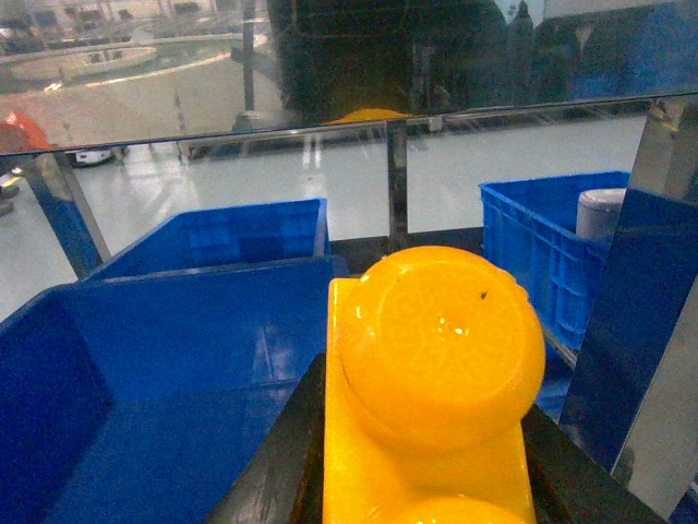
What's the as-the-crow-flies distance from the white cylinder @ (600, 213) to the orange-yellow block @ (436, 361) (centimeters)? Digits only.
83.8
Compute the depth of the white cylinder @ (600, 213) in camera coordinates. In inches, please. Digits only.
30.5
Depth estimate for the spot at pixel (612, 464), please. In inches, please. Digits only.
6.8
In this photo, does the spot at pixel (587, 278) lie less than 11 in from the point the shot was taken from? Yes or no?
no
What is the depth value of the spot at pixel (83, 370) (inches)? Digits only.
21.0
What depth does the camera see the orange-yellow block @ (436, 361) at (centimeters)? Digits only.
6.1
